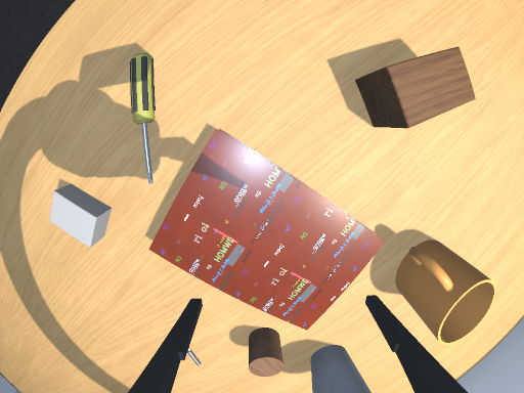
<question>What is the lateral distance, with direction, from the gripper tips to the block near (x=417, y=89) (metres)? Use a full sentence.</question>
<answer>The left/right displacement of the block near (x=417, y=89) relative to the tool tip is 0.103 metres to the right.</answer>
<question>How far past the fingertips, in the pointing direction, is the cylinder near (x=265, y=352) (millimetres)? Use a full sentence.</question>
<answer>Along where the gripper points, the separation between its tips and the cylinder near (x=265, y=352) is 105 millimetres.</answer>
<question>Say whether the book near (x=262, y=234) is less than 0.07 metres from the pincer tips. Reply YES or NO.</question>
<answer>NO</answer>
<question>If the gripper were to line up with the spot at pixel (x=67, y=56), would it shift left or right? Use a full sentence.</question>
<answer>For alignment with the spot at pixel (x=67, y=56), the direction of travel is left.</answer>
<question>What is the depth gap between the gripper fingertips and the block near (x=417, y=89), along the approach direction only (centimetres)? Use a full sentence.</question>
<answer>The approach depth from the fingertips to the block near (x=417, y=89) is about 7.9 centimetres.</answer>
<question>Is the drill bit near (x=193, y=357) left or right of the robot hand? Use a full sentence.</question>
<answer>Measured against the claw, the drill bit near (x=193, y=357) lies left.</answer>
